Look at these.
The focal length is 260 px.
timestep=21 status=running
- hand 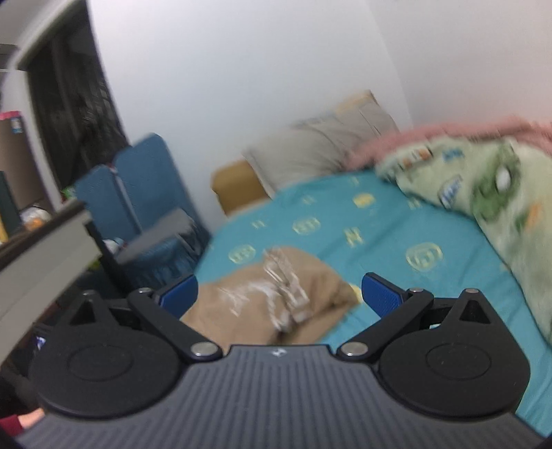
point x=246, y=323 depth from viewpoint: 39.4 cm.
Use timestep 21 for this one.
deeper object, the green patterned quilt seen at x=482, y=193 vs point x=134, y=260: Point x=134, y=260.
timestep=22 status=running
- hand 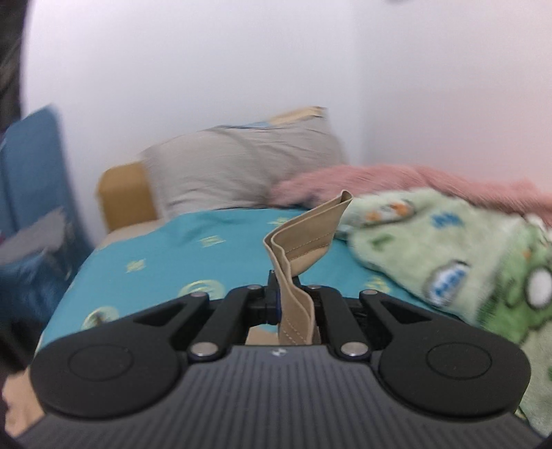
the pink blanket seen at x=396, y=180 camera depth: 53.1 cm.
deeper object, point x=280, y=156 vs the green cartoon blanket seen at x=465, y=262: Point x=280, y=156.
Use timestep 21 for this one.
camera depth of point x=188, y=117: 121.3 cm.
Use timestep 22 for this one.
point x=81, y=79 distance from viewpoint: 68.8 cm.
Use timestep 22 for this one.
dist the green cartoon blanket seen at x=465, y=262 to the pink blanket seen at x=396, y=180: 26.6 cm.
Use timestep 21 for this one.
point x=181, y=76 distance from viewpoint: 113.1 cm.
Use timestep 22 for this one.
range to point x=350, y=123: 107.0 cm.
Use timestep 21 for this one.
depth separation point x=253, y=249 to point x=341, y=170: 32.4 cm.
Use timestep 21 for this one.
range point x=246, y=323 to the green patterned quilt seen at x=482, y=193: 51.0 cm.
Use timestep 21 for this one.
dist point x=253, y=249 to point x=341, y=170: 54.4 cm.
